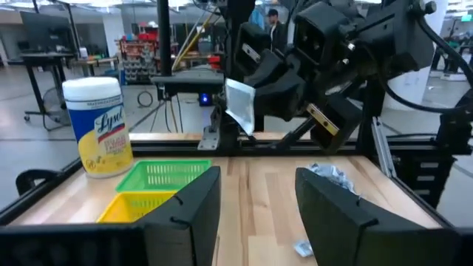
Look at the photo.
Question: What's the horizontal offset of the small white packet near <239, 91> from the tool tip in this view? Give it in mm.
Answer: 10 mm to the left.

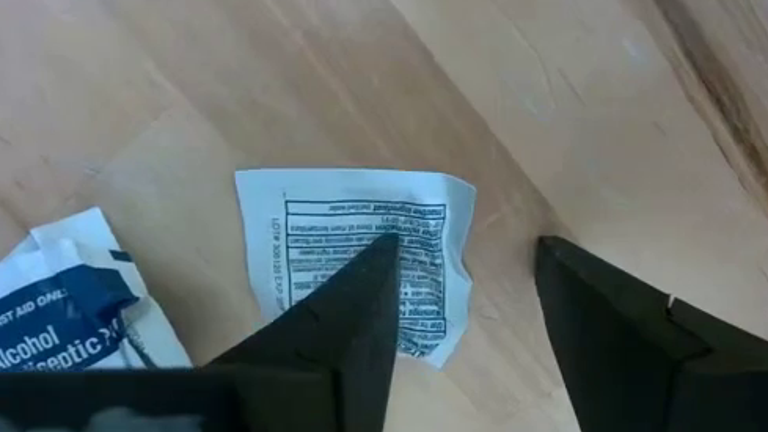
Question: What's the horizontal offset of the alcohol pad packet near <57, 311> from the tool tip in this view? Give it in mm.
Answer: 79 mm to the left.

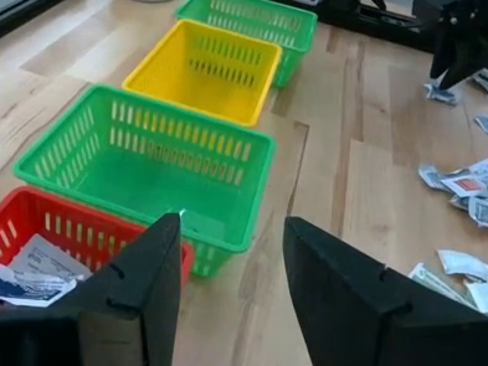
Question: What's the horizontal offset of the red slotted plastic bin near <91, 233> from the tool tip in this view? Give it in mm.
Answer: 76 mm to the left.

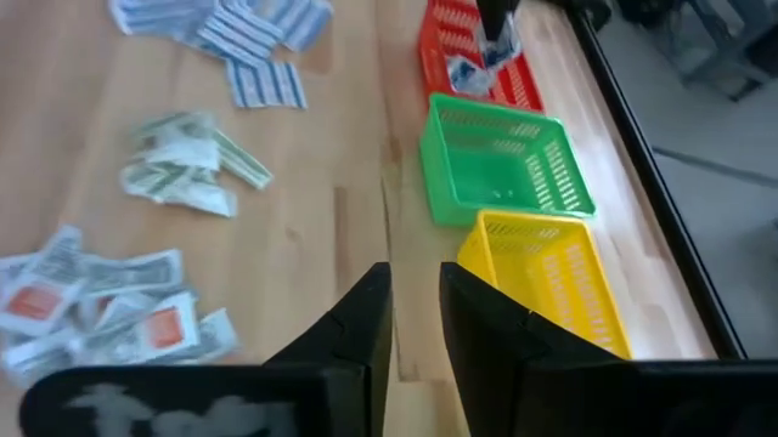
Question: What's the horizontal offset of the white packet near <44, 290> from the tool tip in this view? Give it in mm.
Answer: 203 mm to the left.

